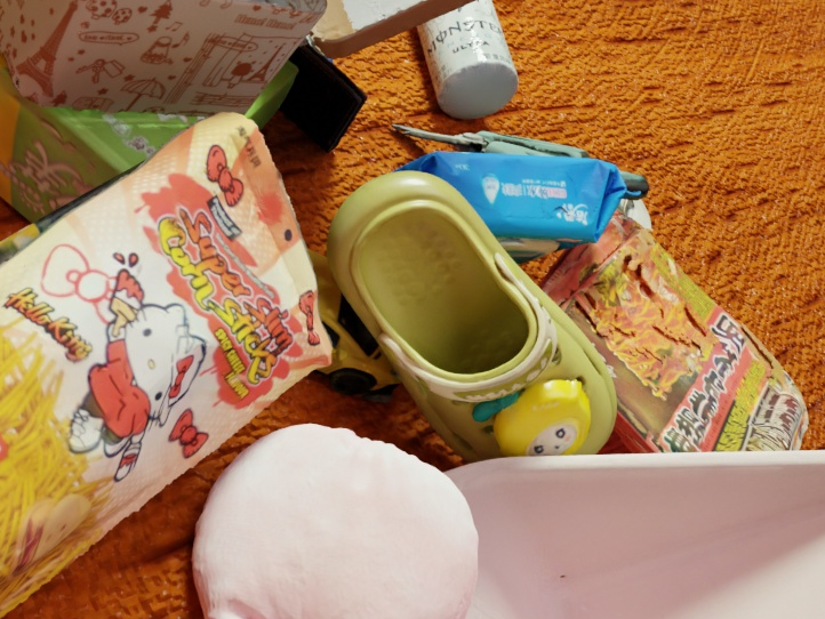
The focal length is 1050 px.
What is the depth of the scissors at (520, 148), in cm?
68.5
